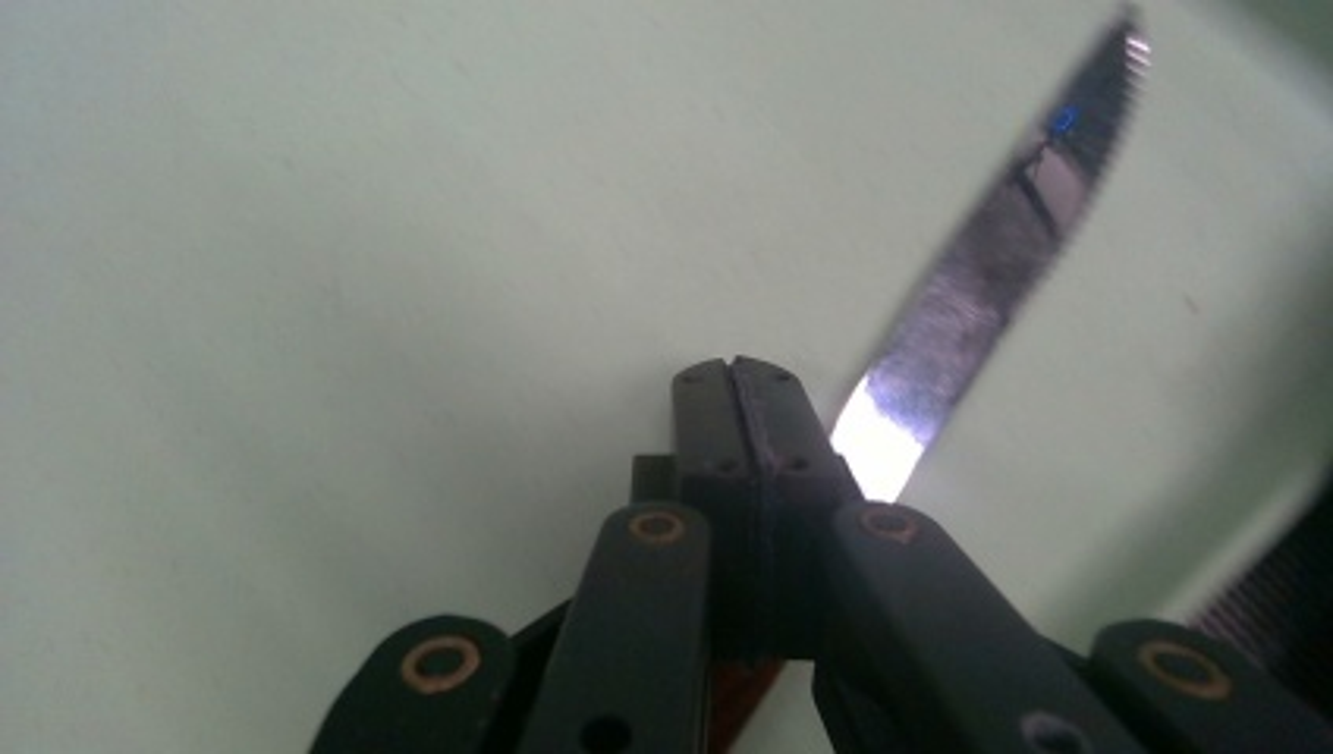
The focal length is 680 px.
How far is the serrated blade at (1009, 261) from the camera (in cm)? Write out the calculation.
Actual size ≈ 1.5 cm
Opposite edges: (960, 229), (1038, 281)
Apparent size = √((1038 - 960)² + (281 - 229)²) = 94 px
Distance = focal length × actual size / apparent size = 680 × 1.5 / 94 = 10.9 cm
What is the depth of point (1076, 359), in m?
0.11
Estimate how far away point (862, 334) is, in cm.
11.3
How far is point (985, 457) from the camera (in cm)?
10.8
